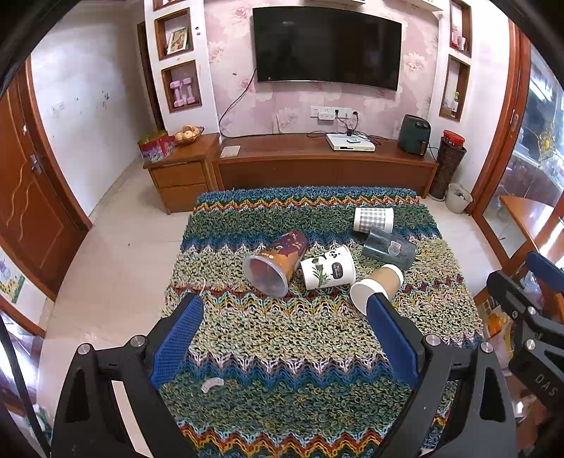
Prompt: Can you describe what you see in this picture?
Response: Five cups lie on their sides on a zigzag-patterned cloth in a living room, with a wooden sideboard and a wall-mounted television behind them and black gripper parts in the foreground.

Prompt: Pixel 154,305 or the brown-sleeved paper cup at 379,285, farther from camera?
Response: Pixel 154,305

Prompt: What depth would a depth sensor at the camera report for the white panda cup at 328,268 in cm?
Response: 34.3 cm

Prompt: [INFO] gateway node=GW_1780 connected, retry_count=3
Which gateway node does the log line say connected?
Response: GW_1780

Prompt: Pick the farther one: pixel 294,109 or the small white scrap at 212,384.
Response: Pixel 294,109

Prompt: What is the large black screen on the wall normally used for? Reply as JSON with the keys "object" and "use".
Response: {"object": "television", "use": "watching programmes and videos"}

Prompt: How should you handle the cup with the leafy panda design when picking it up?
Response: Grip it gently around its sides.

